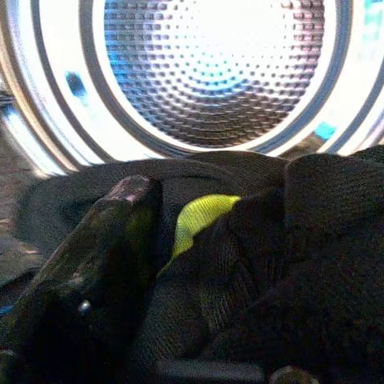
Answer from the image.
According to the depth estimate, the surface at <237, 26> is 42.6 cm from the camera.
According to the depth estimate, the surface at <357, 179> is 5.9 cm from the camera.
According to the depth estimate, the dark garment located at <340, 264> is 5.4 cm from the camera.
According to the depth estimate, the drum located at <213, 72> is 45.1 cm from the camera.
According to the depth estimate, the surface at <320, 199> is 6.0 cm from the camera.
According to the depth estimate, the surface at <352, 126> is 42.5 cm from the camera.
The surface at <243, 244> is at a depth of 7.3 cm.
